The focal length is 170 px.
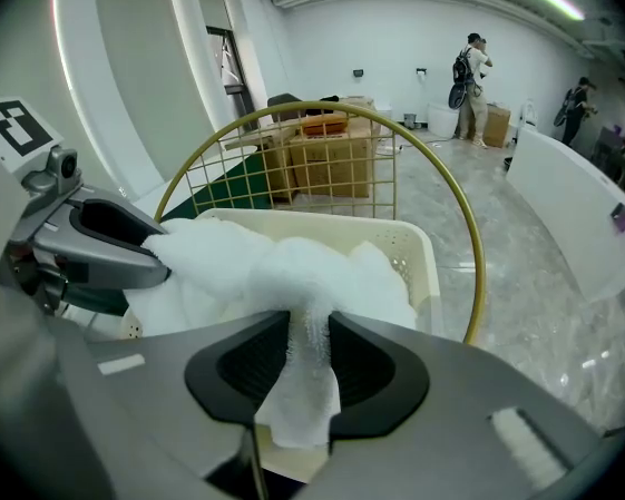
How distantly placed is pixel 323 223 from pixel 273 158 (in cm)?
102.2

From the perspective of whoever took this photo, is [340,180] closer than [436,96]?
Yes

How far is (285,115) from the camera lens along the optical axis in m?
1.367

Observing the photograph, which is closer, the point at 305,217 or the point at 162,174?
the point at 305,217

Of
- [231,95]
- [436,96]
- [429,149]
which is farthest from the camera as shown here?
[436,96]

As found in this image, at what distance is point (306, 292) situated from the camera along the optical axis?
0.313ft

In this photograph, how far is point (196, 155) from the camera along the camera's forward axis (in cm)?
24.0

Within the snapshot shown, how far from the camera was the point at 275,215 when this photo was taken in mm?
238

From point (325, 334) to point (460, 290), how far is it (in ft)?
2.974

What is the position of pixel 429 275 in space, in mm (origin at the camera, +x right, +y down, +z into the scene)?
(109, 26, 140)

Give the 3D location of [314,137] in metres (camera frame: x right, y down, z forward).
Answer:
(0.020, -0.785, 1.023)

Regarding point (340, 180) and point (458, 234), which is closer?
point (458, 234)

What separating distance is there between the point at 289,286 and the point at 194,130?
1.688 m

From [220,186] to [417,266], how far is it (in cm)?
69.0

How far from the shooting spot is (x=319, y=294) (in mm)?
95

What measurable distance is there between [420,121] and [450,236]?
3.002m

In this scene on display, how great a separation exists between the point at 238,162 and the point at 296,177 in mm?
643

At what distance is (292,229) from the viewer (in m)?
0.242

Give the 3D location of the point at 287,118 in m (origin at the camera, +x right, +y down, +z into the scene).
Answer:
(-0.244, -1.322, 1.389)

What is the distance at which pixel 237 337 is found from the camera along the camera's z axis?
70mm

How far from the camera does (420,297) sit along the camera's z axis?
0.149 meters

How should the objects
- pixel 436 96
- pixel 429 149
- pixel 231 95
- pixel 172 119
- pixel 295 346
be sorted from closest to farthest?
pixel 295 346 → pixel 429 149 → pixel 172 119 → pixel 231 95 → pixel 436 96

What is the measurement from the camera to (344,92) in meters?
2.317
